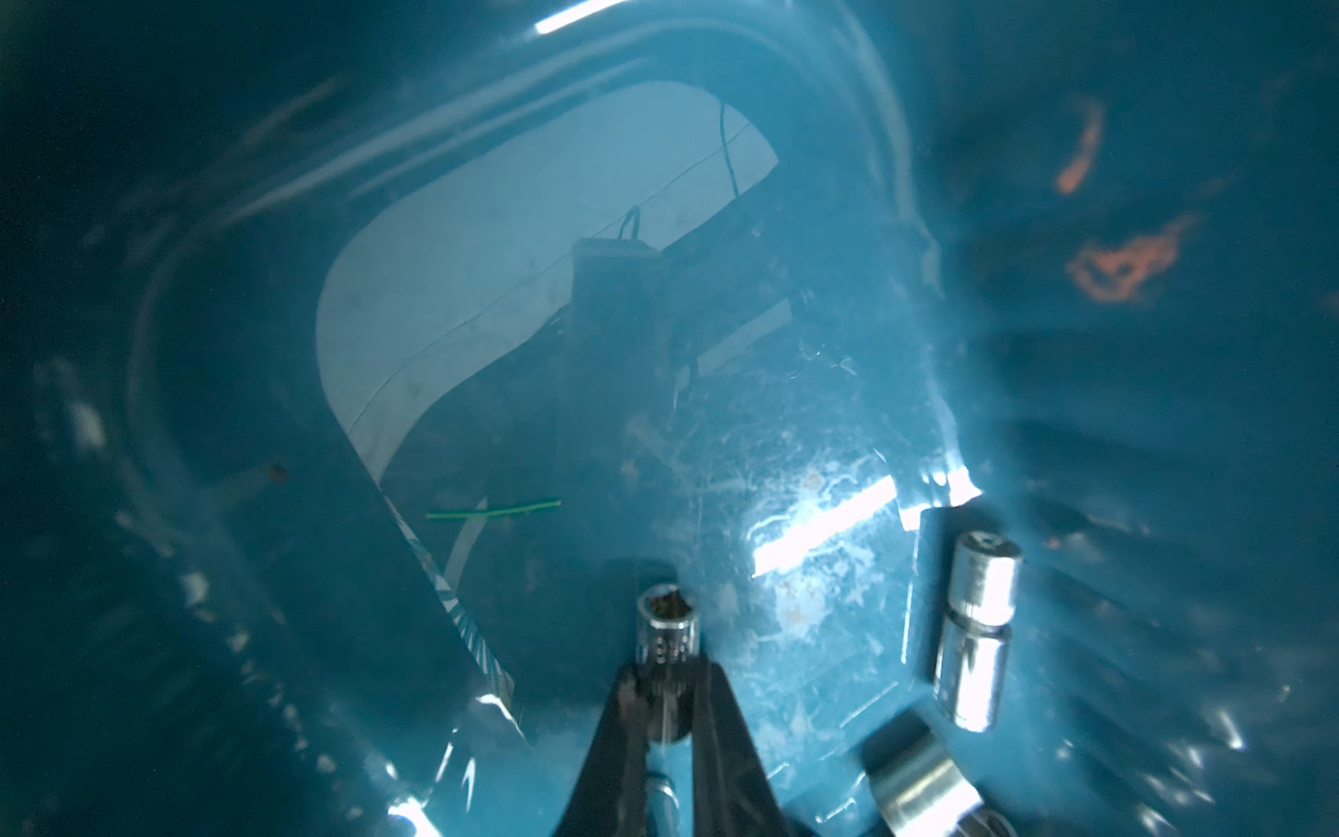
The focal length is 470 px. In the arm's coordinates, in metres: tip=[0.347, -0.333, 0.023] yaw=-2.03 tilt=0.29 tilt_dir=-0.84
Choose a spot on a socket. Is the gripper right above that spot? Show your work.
Socket: at (668, 630)
Going straight down, the gripper lands at: (669, 682)
Error right in the image ≈ -0.001 m
Error up in the image ≈ 0.017 m
Image right, in the arm's axes = (cos(yaw), sin(yaw)) = (cos(-2.03), sin(-2.03)) = (-0.443, -0.896)
Image up, in the arm's axes = (-sin(yaw), cos(yaw)) = (0.896, -0.443)
Move = error right × image right + error up × image up = -0.001 × (-0.443, -0.896) + 0.017 × (0.896, -0.443) = (0.016, -0.007) m
Goal = tip + move = (0.347, -0.333) + (0.016, -0.007) = (0.363, -0.340) m
Length of the move = √(0.016² + (-0.007)²) = 0.017 m
Lined up (within 0.02 m)? 0.017 < 0.02, so yes
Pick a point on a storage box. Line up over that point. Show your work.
Storage box: at (796, 405)
Going straight down, the gripper lands at: (669, 682)
Error right in the image ≈ 0.024 m
Error up in the image ≈ 0.052 m
Image right, in the arm's axes = (cos(yaw), sin(yaw)) = (cos(-2.03), sin(-2.03)) = (-0.443, -0.896)
Image up, in the arm's axes = (-sin(yaw), cos(yaw)) = (0.896, -0.443)
Move = error right × image right + error up × image up = 0.024 × (-0.443, -0.896) + 0.052 × (0.896, -0.443) = (0.036, -0.045) m
Goal = tip + move = (0.347, -0.333) + (0.036, -0.045) = (0.383, -0.378) m
Length of the move = √(0.036² + (-0.045)²) = 0.058 m
Lined up before moving (within 0.02 m)? 0.058 ≥ 0.02, so no
